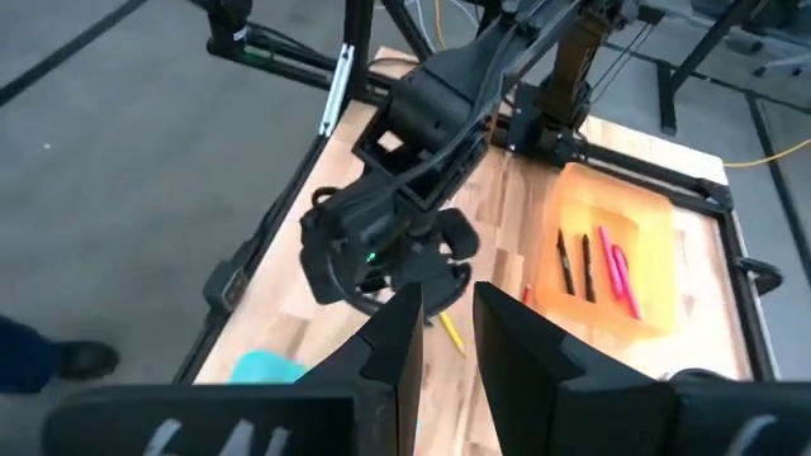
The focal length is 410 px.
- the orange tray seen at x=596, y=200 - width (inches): 8
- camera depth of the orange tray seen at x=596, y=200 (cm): 74
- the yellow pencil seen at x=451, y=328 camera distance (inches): 22
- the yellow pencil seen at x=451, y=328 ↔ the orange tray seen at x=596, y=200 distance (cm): 38
